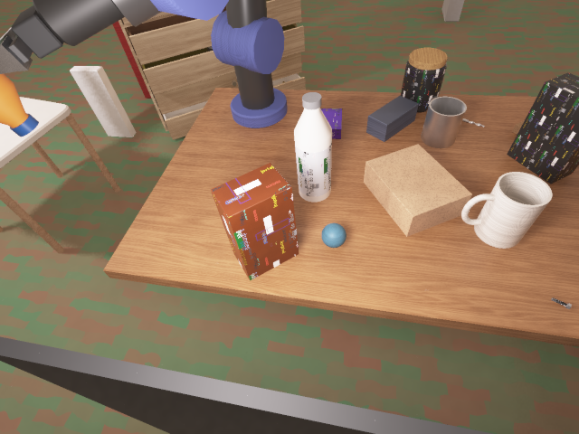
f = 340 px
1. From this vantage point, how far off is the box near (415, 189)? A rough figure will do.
Maybe 59cm.
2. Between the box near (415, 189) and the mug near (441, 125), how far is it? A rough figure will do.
My estimate is 20cm.
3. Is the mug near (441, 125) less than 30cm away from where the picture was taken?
No.
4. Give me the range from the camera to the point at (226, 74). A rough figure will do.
180cm, roughly.
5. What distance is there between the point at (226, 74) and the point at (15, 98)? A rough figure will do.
The distance is about 152cm.
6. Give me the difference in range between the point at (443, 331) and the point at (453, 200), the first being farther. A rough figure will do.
by 55cm
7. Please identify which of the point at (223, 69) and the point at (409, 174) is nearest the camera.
I'd say the point at (409, 174).
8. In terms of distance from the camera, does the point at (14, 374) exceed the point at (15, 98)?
Yes.
